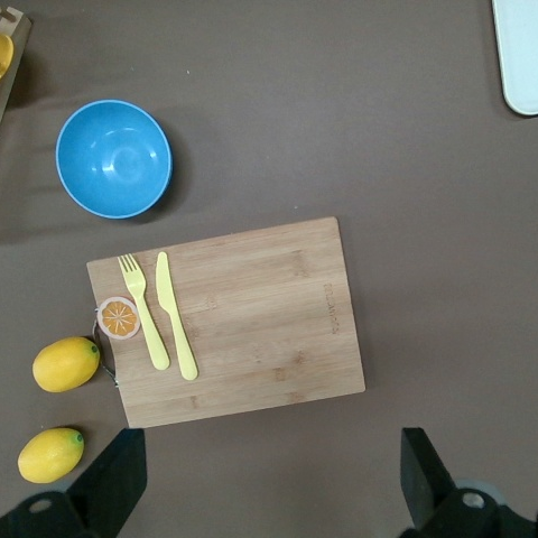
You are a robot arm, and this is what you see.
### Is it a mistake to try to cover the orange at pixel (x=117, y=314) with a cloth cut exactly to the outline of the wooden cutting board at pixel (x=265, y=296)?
no

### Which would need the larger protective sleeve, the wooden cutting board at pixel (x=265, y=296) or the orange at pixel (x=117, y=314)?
the wooden cutting board

